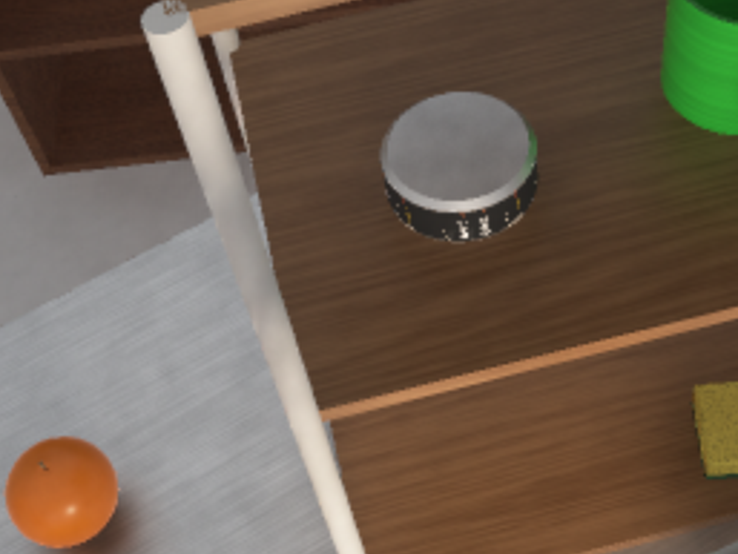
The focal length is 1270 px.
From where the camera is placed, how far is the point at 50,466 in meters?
0.886

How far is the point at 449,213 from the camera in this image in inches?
26.13

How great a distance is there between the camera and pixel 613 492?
888mm

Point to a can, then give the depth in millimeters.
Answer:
(460, 167), 673 millimeters

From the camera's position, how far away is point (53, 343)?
1.035 metres

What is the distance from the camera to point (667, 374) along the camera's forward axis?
93.5 centimetres
